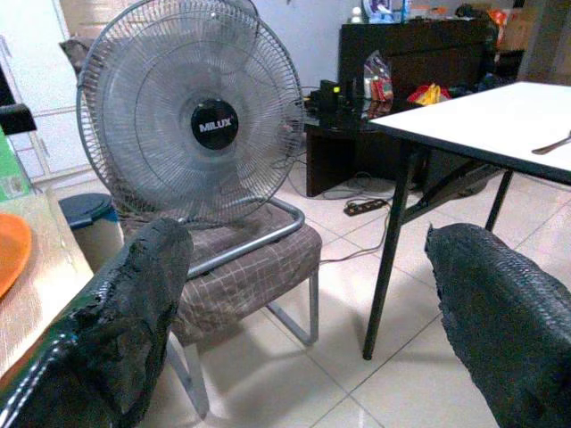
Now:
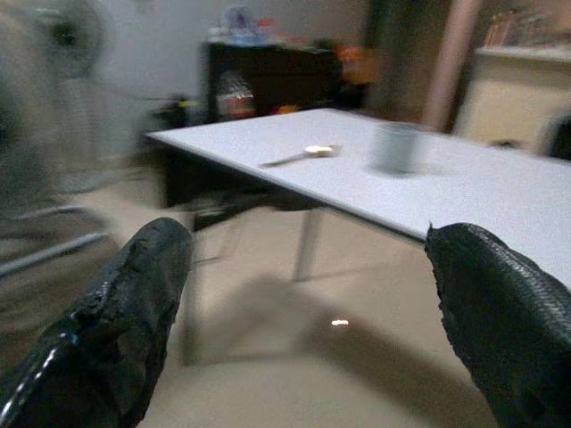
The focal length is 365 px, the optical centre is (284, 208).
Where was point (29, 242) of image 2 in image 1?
[240, 231]
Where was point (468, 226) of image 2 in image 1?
on the gripper
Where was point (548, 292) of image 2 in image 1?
on the gripper
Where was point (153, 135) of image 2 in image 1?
[376, 124]
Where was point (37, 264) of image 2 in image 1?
[254, 253]
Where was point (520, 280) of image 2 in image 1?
on the gripper
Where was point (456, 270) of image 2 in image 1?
on the gripper
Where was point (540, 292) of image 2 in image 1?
on the gripper
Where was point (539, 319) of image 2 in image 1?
on the gripper
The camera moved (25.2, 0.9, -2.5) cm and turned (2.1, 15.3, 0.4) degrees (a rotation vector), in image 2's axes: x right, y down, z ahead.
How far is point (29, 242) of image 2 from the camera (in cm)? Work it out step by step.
Same point in image 1: (240, 231)
Lens distortion: small
With the camera's turn undone = (240, 231) rotated by (-2.1, -15.3, -0.4) degrees = (135, 247)
Shift in x = 135 − 29 = 106 px
Pixels from centre = 135 − 284 = -149 px
Depth = (focal length × move right − pixels from centre × move ahead) / shift = (365 × 25.2 − (-149) × (-2.5)) / 106 = (9198 − 372.5) / 106 = 8825.5 / 106 = 83.3 cm
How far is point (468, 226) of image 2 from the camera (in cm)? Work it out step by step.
Same point in image 1: it moves with the camera, so can't triangulate
Estimated depth ≈ 8.8 cm
